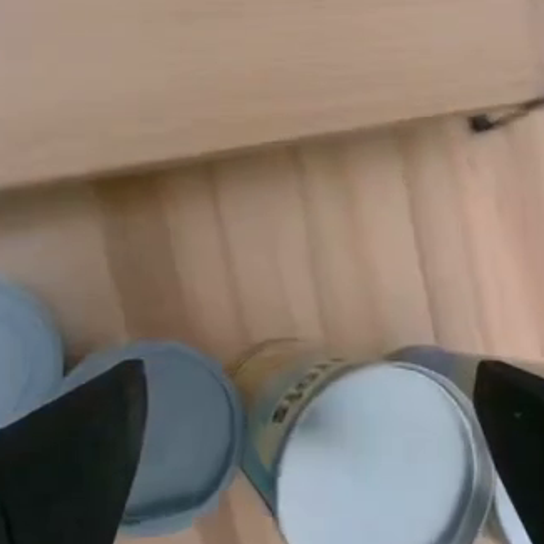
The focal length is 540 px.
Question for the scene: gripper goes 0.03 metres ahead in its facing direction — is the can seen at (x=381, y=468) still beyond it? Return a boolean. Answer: true
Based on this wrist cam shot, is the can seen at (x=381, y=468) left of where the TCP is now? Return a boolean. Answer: false
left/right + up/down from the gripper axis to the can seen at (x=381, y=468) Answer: right by 0.025 metres, down by 0.055 metres
